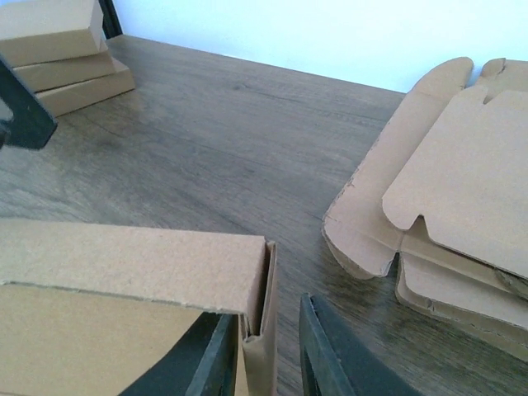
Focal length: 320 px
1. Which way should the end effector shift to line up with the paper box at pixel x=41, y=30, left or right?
Left.
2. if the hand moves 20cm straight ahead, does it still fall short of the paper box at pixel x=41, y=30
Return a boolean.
True
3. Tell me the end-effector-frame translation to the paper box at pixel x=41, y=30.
Left: 26.8cm, up: 9.1cm, forward: 35.0cm.
